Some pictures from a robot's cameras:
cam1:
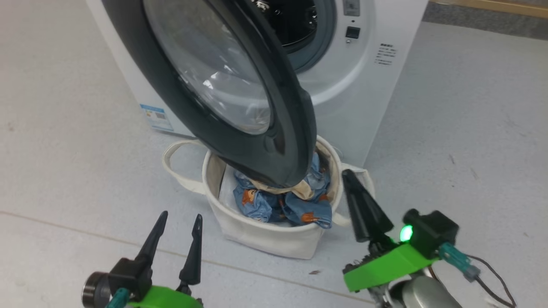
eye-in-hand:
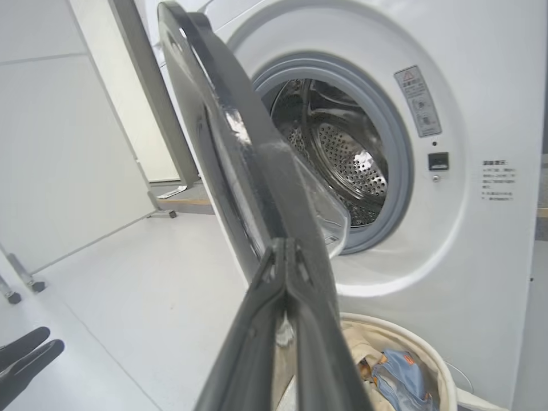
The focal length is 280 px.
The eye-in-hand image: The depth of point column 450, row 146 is 0.31 m.
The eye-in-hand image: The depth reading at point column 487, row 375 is 0.39 m.
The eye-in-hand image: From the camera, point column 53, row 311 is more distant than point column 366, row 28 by 0.98 m.
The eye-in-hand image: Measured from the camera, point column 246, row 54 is 0.43 m away.
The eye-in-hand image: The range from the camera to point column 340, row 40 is 0.34 m.
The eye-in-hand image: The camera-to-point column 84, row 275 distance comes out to 1.59 m.
